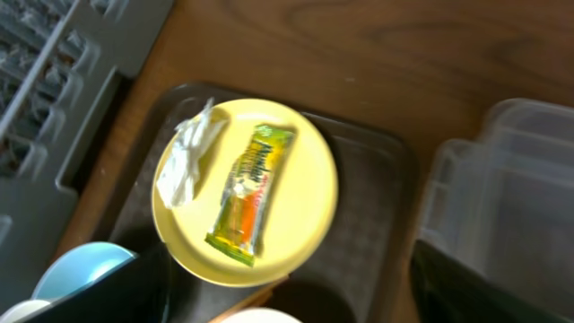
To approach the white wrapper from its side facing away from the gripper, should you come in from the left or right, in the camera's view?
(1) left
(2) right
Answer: (1)
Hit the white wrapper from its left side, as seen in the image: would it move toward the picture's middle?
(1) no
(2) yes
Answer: (2)
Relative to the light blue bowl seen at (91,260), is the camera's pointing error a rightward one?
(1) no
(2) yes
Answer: (2)
